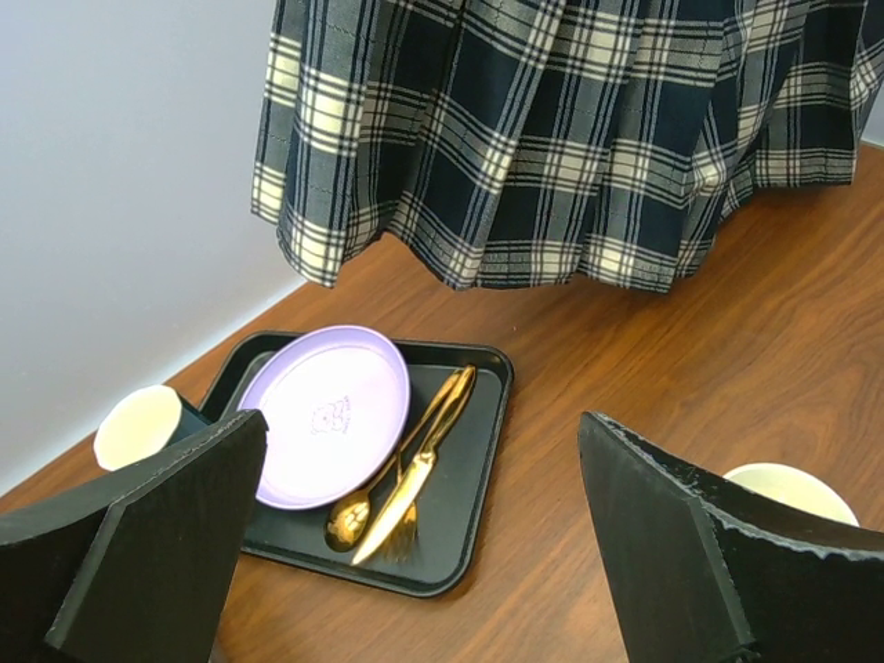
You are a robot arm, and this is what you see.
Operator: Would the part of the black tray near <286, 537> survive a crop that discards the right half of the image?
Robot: yes
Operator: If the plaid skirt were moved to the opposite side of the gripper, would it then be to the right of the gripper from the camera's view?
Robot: no
